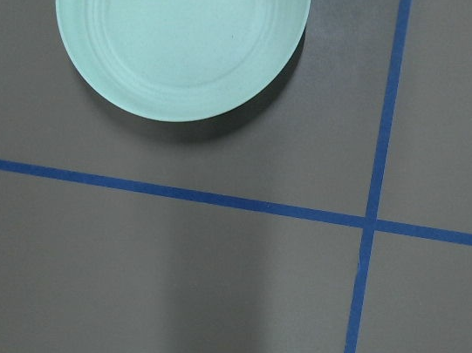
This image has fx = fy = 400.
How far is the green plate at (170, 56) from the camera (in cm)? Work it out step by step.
Real span: about 20.0 cm
Opposite edges: (70, 56), (290, 56)
Span in pixels = 290 - 70 = 220 px
Distance from the camera = focal length * real span / span in pixels = 400 * 20.0 / 220 = 36.4 cm
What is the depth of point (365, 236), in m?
0.37
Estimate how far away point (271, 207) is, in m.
0.38
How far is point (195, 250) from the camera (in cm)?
38.5
